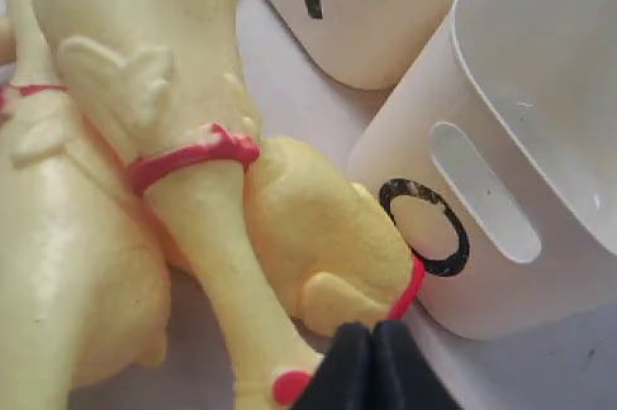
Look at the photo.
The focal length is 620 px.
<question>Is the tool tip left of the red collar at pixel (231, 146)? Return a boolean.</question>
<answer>False</answer>
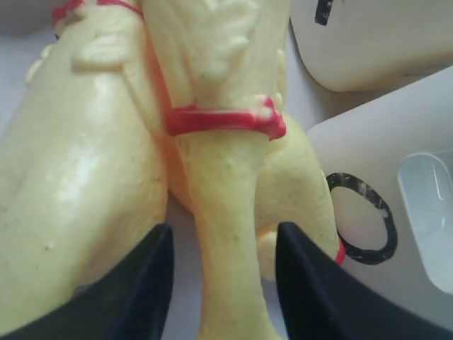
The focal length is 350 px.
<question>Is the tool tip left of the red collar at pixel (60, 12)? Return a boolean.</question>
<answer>False</answer>
